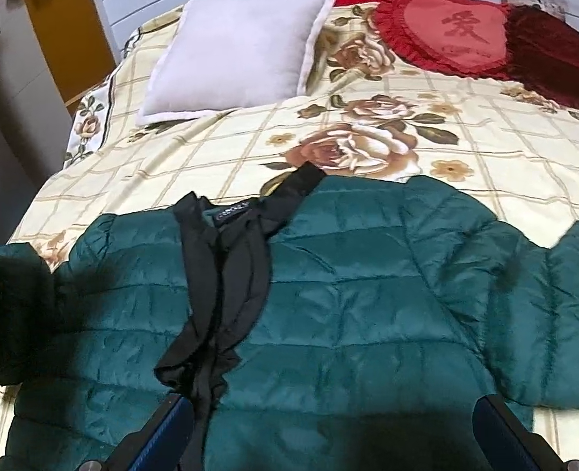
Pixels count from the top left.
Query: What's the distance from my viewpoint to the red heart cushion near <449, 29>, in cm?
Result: 74.4 cm.
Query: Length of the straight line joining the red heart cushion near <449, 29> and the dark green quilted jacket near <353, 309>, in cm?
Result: 93.3 cm.
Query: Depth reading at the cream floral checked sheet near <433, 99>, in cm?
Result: 54.9 cm.
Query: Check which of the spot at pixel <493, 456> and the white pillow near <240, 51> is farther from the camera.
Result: The white pillow near <240, 51>.
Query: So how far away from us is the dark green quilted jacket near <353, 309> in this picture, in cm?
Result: 22.6 cm.
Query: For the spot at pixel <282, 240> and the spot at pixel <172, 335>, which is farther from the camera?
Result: The spot at pixel <282, 240>.
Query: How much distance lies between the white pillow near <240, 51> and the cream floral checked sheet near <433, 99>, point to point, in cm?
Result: 43.2 cm.
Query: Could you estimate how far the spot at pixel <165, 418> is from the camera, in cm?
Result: 8.5 cm.
